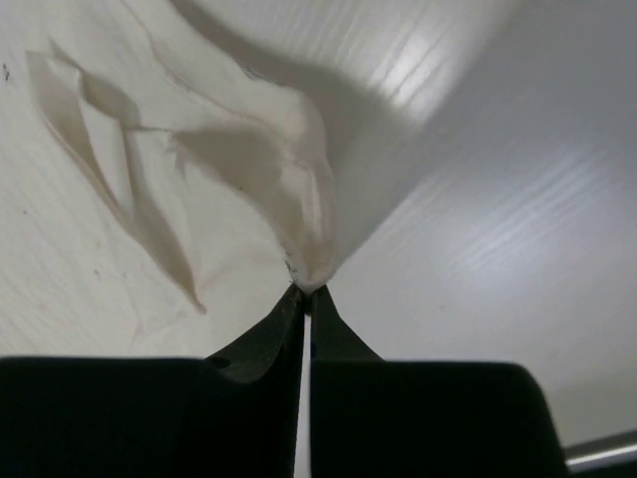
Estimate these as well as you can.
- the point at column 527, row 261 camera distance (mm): 175
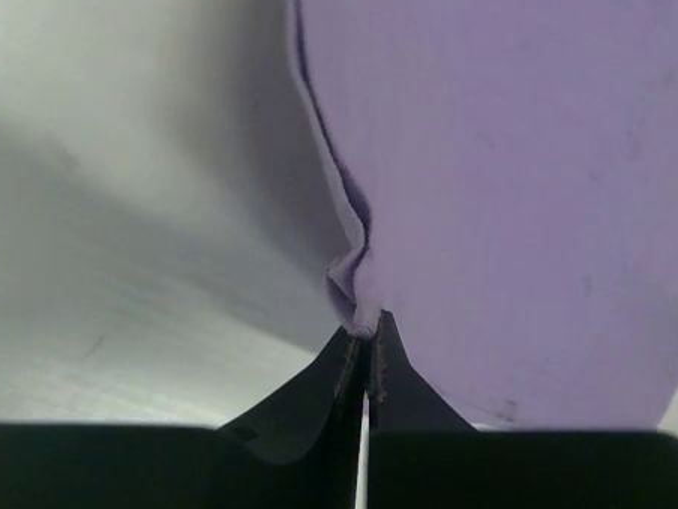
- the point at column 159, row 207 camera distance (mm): 211
